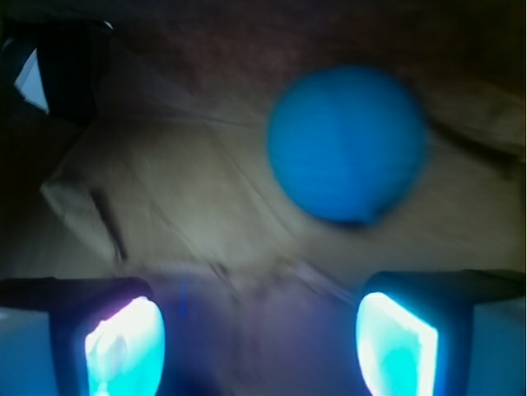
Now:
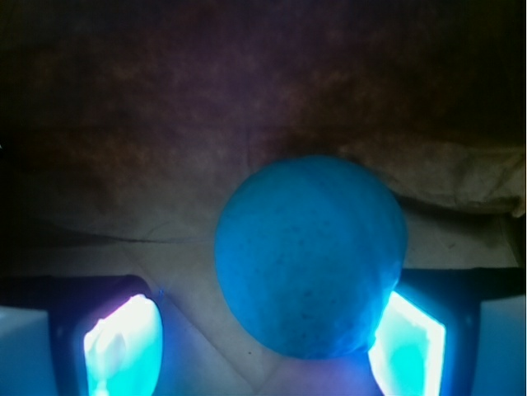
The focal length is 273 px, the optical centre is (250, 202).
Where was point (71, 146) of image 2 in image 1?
[170, 33]
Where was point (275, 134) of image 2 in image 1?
[344, 45]
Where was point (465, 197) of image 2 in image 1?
[491, 136]
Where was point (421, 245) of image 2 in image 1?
[442, 166]
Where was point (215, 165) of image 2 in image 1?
[286, 64]
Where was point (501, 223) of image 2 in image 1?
[518, 166]
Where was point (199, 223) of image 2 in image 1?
[264, 113]
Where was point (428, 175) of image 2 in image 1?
[468, 109]
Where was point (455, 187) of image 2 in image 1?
[486, 125]
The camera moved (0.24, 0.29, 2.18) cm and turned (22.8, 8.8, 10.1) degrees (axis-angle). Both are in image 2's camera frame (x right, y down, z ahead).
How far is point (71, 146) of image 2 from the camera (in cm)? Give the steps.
Match in image 1: (170, 33)
Lens distortion: too large to triangulate
Estimated depth ~ 6.8 cm
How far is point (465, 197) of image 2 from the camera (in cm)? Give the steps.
Match in image 1: (491, 136)
Lens distortion: too large to triangulate
Estimated depth ~ 6.4 cm
